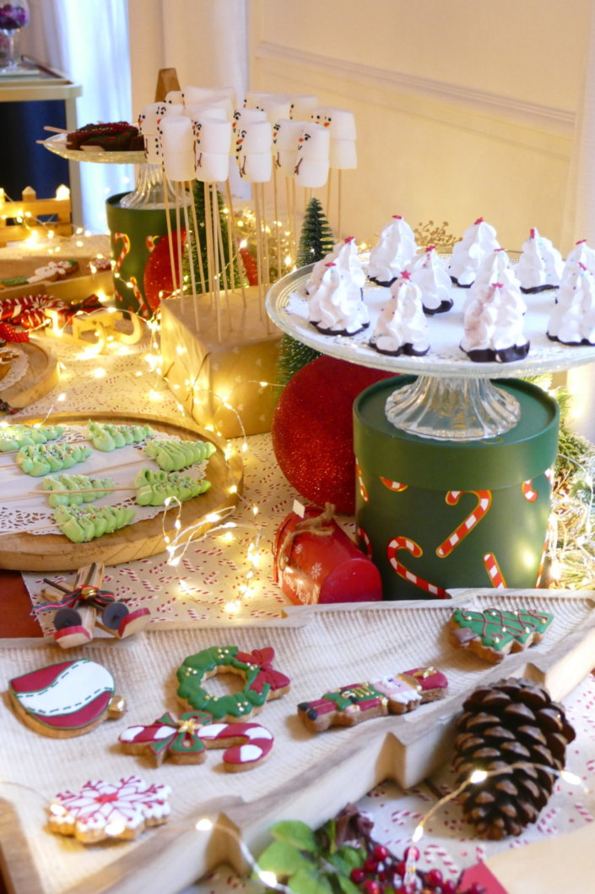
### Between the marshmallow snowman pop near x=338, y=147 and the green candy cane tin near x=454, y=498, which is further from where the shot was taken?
the marshmallow snowman pop

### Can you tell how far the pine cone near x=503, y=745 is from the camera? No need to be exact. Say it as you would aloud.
one hundred one centimetres

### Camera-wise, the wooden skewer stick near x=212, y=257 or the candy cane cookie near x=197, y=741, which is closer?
the candy cane cookie

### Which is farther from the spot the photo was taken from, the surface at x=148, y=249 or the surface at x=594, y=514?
the surface at x=148, y=249

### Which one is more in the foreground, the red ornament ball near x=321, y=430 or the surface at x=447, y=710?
the surface at x=447, y=710

